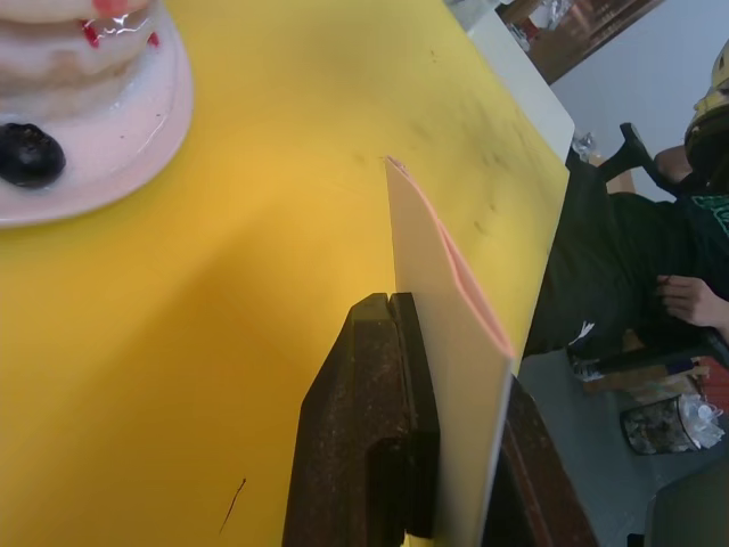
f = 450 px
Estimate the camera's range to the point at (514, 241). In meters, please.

around 0.287 m

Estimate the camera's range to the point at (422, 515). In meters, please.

around 0.063 m

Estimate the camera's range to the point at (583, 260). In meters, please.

around 0.904 m

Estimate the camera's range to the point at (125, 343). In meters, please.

around 0.113 m

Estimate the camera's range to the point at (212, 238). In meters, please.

around 0.143 m

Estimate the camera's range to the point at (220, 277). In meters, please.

around 0.138 m

